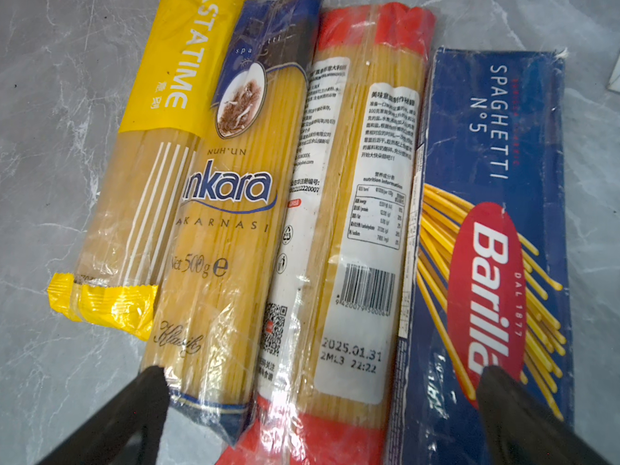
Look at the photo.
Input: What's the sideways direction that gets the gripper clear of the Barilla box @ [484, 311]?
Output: Left
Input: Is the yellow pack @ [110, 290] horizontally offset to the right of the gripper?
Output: No
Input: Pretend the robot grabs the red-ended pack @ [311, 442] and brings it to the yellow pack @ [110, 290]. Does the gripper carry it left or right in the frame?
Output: Left
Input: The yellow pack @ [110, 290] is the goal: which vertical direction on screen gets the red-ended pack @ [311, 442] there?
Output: Up
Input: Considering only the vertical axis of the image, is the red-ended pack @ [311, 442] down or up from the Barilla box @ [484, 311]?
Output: Down
